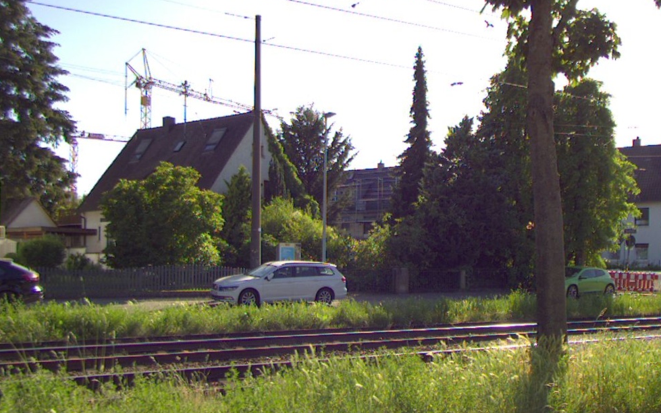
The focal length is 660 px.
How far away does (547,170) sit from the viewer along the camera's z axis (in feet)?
22.7

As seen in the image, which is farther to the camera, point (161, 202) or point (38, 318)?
point (161, 202)

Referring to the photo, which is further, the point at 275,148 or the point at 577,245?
the point at 275,148

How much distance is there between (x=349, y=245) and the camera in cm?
3304

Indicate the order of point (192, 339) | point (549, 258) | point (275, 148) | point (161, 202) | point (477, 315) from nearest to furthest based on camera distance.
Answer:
point (549, 258), point (192, 339), point (477, 315), point (161, 202), point (275, 148)

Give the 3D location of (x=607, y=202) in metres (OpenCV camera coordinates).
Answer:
(13.92, -0.19, 33.08)

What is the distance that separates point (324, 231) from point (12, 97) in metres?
27.1

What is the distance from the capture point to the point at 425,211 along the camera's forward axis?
3086 centimetres

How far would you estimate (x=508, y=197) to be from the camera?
35.4 metres

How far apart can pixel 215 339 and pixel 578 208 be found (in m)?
26.7

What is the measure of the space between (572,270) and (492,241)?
13.8 ft

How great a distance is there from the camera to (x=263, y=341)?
39.9ft

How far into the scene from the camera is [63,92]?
162 feet

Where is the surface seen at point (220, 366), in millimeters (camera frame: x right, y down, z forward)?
(-1472, 2076, 8859)

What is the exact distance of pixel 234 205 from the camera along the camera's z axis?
35930 millimetres

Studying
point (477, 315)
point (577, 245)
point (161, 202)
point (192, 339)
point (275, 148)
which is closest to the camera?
point (192, 339)

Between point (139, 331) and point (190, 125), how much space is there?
1253 inches

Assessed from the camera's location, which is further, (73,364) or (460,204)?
(460,204)

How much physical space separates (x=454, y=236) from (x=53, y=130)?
33.6 metres

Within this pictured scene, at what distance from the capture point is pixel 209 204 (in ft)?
88.2

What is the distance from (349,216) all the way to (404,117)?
26393 mm

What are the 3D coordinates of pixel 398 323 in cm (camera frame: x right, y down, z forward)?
(146, 239, 1398)

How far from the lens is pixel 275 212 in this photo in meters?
32.4
